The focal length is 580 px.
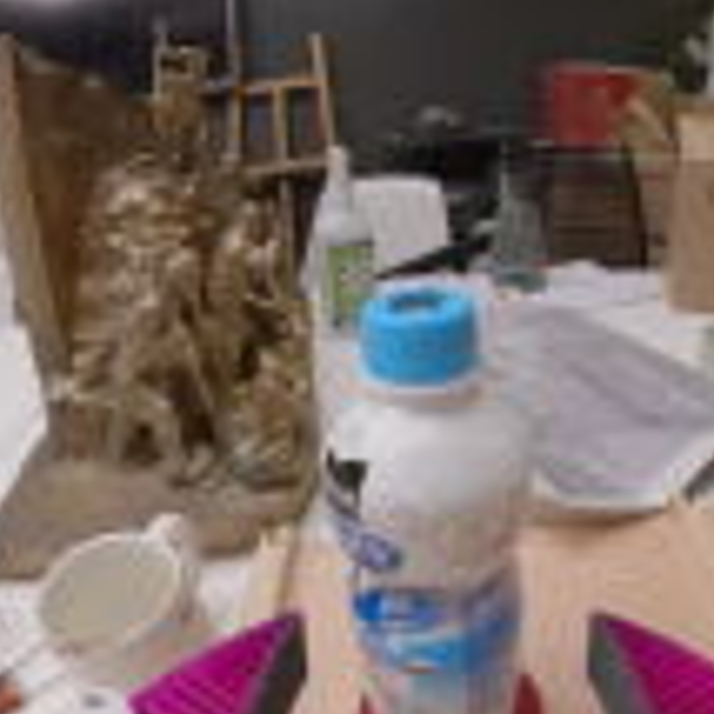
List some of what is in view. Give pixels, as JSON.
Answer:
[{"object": "capped water bottle", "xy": [430, 537]}]

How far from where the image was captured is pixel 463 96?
212.2 cm

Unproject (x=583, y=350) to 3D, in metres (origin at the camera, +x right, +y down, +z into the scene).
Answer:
(0.238, -0.010, 0.584)

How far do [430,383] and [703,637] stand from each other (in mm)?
242

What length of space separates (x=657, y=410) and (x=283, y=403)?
0.315m

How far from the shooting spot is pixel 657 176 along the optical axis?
1700 millimetres

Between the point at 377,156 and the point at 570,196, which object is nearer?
the point at 570,196

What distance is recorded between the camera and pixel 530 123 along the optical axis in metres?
2.152

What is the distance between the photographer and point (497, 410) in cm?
15.6

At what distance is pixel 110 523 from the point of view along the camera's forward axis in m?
0.360

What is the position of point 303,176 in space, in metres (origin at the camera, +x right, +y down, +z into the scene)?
(-0.229, -0.719, 2.254)

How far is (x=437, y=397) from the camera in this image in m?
0.147

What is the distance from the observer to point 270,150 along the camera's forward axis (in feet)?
7.210

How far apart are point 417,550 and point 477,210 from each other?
6.126 ft

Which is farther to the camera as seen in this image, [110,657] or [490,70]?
[490,70]

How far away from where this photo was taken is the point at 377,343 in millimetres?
148

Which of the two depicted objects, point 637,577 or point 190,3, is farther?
point 190,3

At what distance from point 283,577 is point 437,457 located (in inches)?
8.72
